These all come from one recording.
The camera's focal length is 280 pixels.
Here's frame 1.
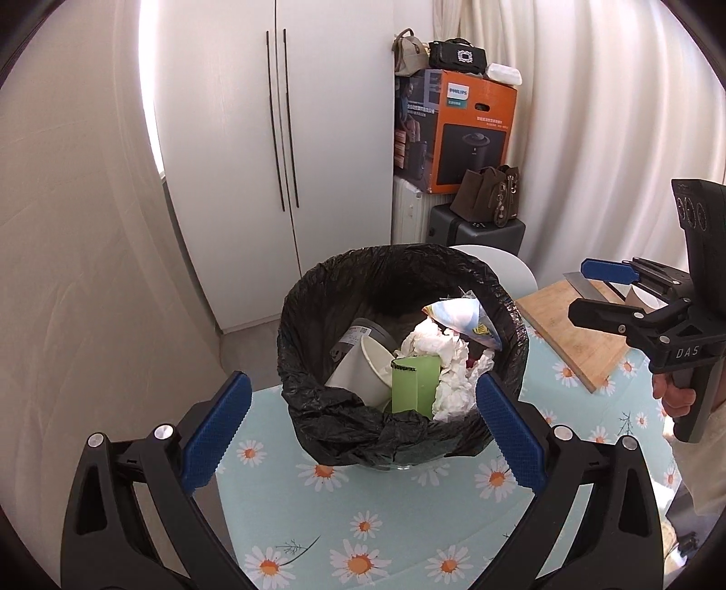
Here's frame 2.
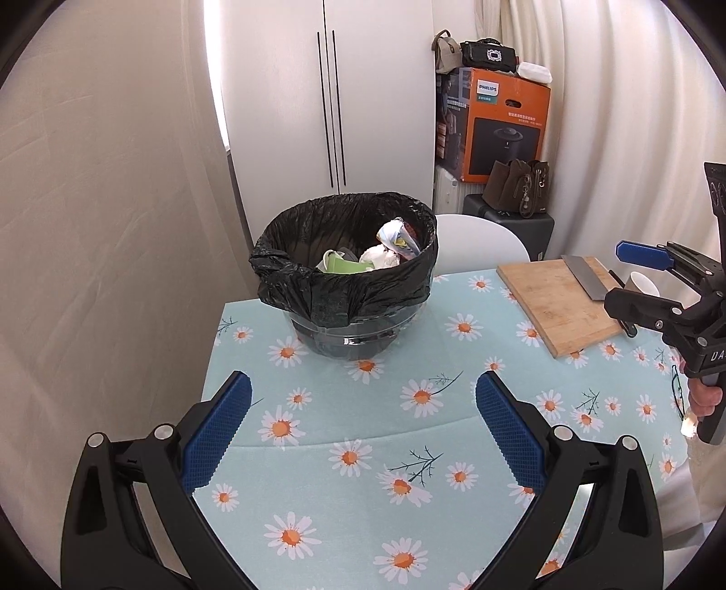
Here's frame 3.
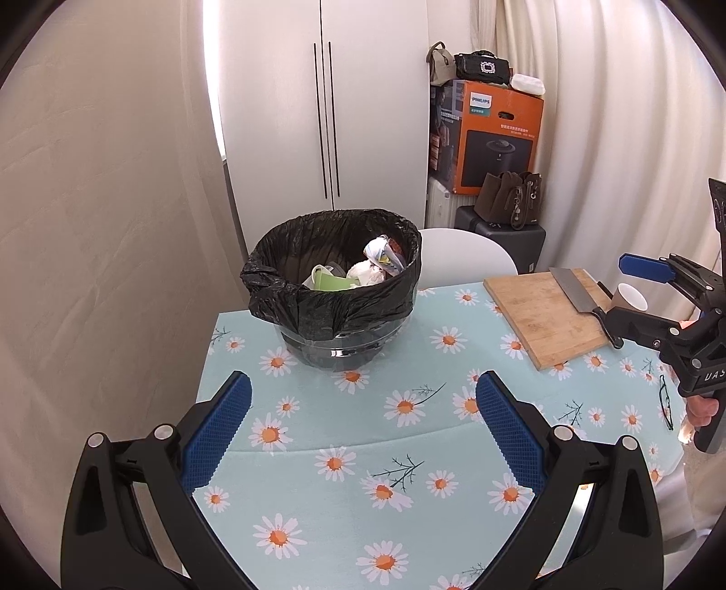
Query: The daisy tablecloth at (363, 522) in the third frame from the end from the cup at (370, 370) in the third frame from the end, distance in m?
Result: 0.192 m
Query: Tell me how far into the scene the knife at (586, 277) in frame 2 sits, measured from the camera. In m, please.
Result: 0.511 m
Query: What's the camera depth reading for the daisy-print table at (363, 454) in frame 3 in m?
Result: 0.333 m
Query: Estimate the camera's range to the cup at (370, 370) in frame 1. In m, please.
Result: 0.271 m
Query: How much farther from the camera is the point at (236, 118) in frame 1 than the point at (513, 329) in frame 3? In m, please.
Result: 0.331 m
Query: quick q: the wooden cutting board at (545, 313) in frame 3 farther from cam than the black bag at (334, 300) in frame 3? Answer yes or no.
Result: yes
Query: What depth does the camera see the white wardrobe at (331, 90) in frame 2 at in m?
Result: 0.991 m
